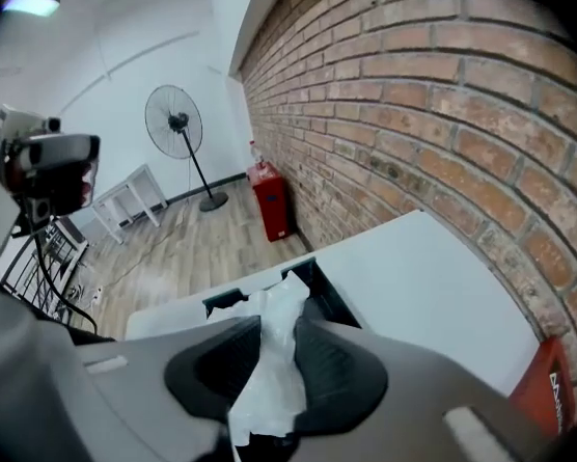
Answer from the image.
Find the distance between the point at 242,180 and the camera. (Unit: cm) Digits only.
232.6
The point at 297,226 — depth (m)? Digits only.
1.306
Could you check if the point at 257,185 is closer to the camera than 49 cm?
no
